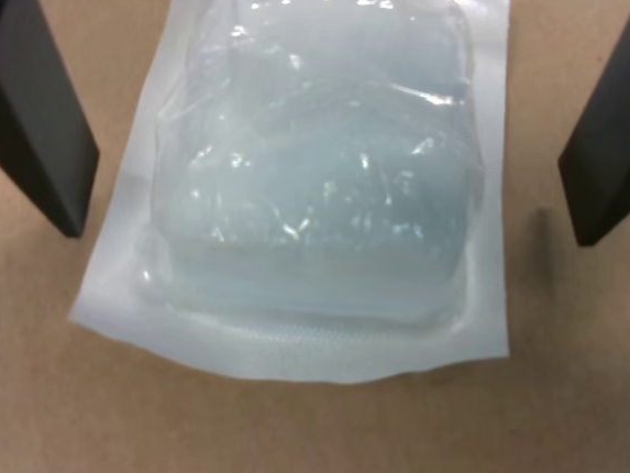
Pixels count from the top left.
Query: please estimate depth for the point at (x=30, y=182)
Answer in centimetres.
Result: Maybe 9.9 centimetres.
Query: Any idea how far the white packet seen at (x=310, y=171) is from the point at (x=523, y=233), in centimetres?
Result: ~4.8 centimetres
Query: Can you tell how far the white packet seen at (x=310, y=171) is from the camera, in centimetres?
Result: Close to 10.1 centimetres.
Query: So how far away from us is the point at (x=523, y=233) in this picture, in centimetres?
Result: 12.6 centimetres or so.
